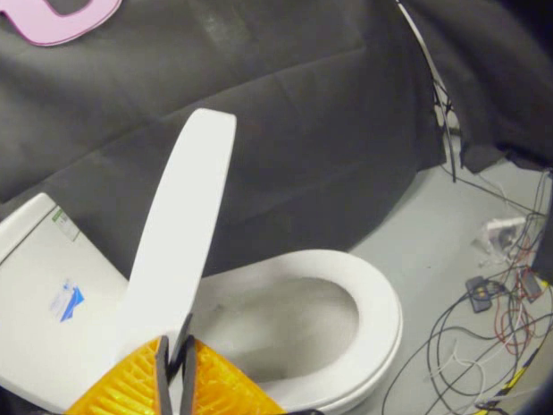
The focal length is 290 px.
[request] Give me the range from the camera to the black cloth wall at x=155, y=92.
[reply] 56.2 cm
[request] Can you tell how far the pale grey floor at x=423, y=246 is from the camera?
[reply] 88.6 cm
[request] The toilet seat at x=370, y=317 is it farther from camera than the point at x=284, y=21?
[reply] Nope
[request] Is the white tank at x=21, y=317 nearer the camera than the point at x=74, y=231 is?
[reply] Yep
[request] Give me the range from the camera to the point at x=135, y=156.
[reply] 59.7 cm
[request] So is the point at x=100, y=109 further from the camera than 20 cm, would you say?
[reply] Yep
